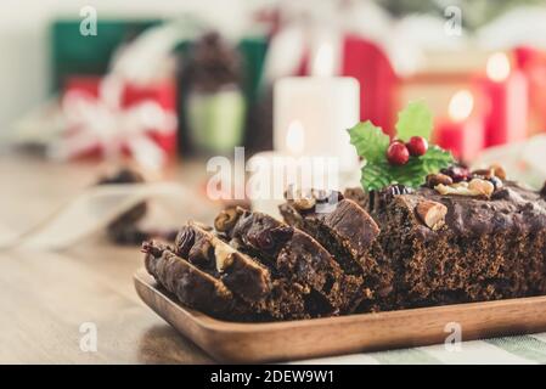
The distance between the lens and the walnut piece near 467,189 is 32 inches.
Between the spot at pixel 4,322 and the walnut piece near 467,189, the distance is 11 inches.
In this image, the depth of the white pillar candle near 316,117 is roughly 42 inches.
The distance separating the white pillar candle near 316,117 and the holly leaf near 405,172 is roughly 10 inches.
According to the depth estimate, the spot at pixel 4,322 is 33 inches from the camera.
